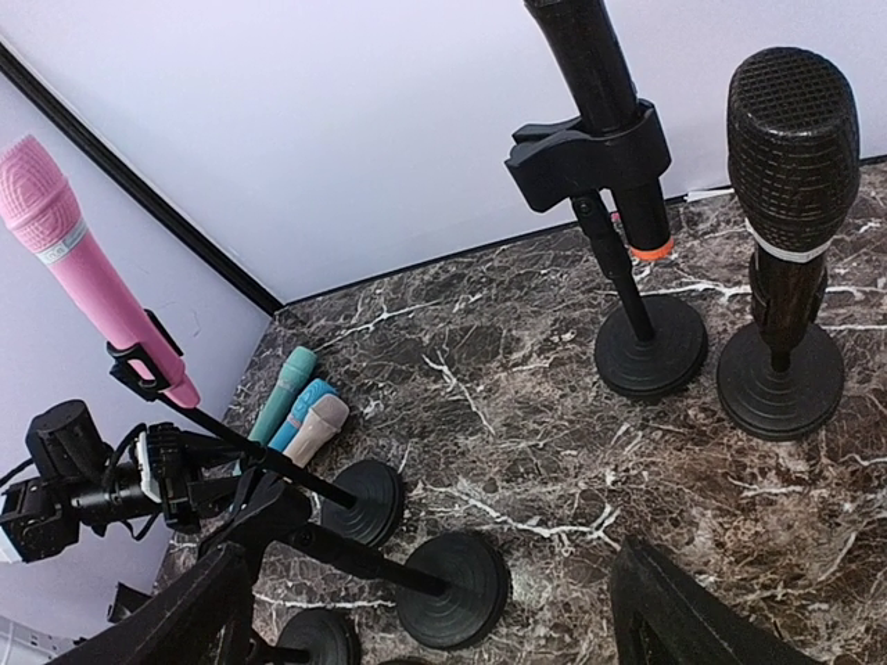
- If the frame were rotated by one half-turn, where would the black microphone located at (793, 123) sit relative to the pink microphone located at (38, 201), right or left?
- Left
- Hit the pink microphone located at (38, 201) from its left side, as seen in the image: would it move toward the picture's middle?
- Yes
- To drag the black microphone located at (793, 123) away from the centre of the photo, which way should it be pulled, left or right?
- Right
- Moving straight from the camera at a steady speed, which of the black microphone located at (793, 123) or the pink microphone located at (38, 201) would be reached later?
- The pink microphone
